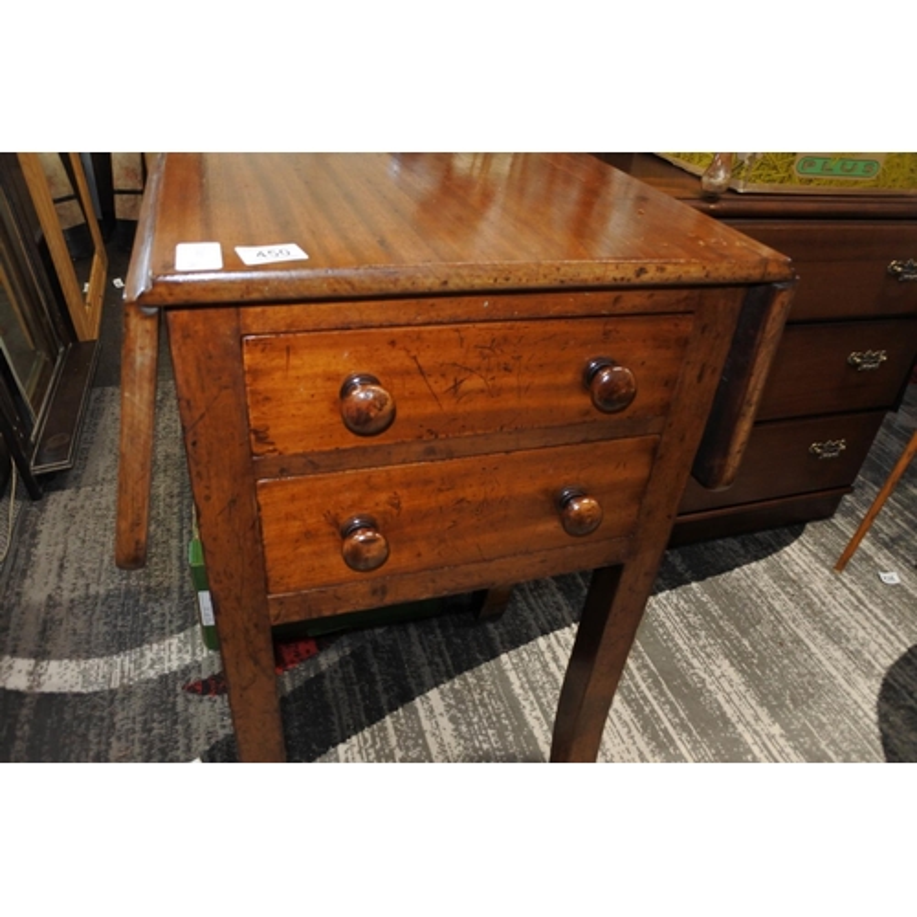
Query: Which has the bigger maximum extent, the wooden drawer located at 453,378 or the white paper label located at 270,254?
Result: the wooden drawer
